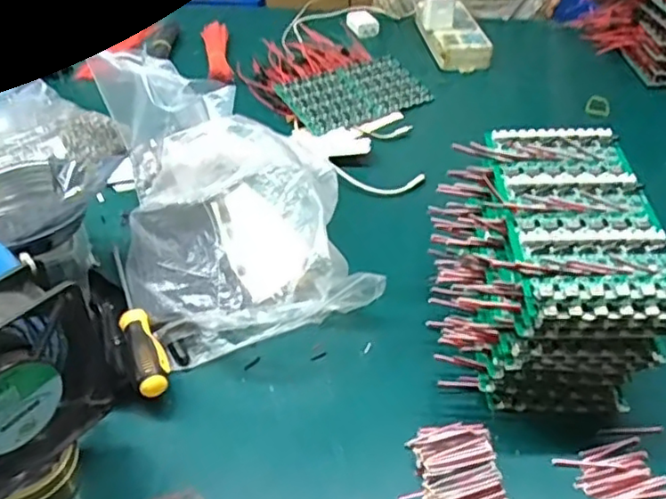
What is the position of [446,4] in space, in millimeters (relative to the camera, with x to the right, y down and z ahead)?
(165, -357, 910)

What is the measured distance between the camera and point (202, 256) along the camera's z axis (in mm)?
565

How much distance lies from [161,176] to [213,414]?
27.2 cm

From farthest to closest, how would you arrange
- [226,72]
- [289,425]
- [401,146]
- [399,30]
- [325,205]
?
[399,30]
[226,72]
[401,146]
[325,205]
[289,425]

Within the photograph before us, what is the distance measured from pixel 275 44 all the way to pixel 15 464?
27.51 inches

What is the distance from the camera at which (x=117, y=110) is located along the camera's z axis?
69.1cm

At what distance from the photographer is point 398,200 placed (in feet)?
2.229

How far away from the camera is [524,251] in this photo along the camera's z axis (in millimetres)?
432

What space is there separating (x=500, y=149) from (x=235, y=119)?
0.253 metres

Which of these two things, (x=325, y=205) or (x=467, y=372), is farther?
(x=325, y=205)

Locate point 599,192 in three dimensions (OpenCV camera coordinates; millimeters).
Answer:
(202, -43, 474)

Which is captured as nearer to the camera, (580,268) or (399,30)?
(580,268)

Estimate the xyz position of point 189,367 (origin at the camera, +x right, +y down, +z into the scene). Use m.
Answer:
(-0.116, 0.095, 0.506)

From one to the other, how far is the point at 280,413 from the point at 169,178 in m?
0.284

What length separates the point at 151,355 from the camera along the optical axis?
470 millimetres

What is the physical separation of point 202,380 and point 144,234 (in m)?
0.170

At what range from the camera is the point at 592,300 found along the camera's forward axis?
0.405 metres

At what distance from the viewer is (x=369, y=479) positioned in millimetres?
433

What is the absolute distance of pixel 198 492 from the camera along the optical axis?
0.424m

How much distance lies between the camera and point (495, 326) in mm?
437

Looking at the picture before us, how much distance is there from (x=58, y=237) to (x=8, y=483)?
229 mm

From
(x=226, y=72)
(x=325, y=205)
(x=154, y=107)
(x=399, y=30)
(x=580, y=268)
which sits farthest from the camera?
(x=399, y=30)
